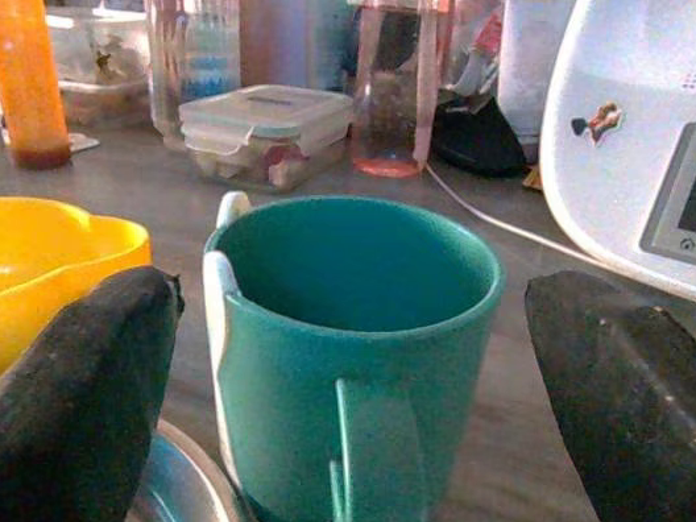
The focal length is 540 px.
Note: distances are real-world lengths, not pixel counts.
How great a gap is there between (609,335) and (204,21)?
0.513m

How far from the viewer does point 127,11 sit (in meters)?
0.643

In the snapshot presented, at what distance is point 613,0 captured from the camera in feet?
1.174

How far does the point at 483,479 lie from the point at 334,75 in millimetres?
517

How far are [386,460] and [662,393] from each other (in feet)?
0.182

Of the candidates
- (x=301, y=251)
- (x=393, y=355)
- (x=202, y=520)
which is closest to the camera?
(x=393, y=355)

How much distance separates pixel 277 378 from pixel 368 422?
0.081 feet

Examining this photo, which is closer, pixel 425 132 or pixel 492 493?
pixel 492 493

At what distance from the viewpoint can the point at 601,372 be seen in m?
0.074

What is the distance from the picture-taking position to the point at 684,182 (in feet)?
0.999

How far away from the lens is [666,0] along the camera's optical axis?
349mm

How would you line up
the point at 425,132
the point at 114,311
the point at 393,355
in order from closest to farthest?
the point at 114,311 → the point at 393,355 → the point at 425,132

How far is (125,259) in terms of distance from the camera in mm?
213

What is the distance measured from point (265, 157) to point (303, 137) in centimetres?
3.4

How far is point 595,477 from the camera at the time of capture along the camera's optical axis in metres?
0.076

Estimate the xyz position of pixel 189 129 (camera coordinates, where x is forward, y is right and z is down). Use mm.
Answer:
(407, -123, -101)

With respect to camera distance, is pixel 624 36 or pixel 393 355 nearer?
pixel 393 355

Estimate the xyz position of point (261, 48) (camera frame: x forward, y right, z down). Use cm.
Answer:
(56.6, -9.3, -22.7)

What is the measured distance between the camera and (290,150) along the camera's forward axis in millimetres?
415

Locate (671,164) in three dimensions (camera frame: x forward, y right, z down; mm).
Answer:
(311, 186, -56)

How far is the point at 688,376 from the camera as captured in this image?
6.4 centimetres

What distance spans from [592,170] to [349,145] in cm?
23.9

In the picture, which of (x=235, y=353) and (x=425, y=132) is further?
(x=425, y=132)
